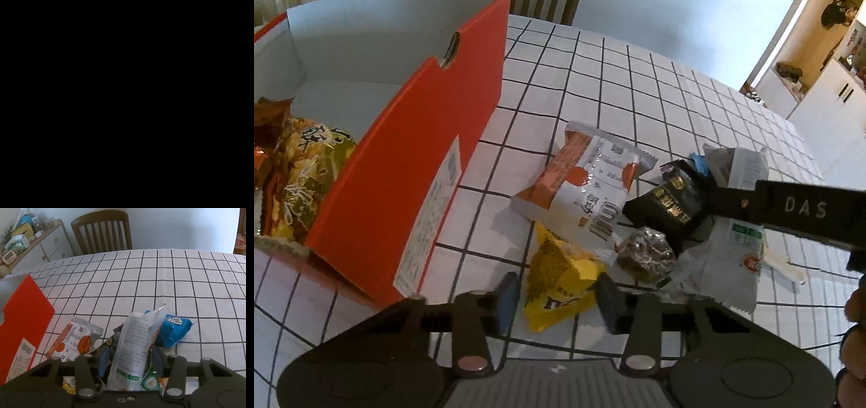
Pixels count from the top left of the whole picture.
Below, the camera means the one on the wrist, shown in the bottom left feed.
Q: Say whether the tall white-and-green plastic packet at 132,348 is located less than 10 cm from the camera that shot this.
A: no
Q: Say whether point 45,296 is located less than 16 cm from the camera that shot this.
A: no
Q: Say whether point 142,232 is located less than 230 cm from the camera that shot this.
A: yes
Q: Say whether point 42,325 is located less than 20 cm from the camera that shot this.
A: no
